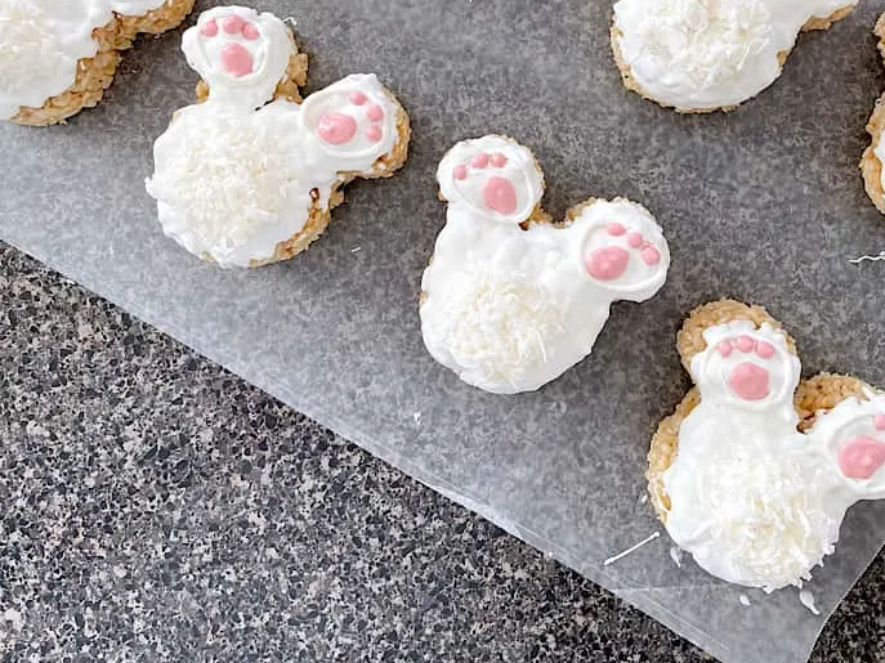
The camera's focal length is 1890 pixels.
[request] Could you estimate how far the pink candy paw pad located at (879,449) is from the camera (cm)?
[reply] 52.6 cm
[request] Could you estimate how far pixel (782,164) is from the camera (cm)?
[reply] 55.5 cm
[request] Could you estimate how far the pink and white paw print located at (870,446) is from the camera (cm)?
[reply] 52.6 cm
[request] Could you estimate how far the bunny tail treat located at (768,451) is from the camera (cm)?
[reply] 52.2 cm
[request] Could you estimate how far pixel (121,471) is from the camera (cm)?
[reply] 56.5 cm
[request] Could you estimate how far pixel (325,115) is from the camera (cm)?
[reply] 53.5 cm
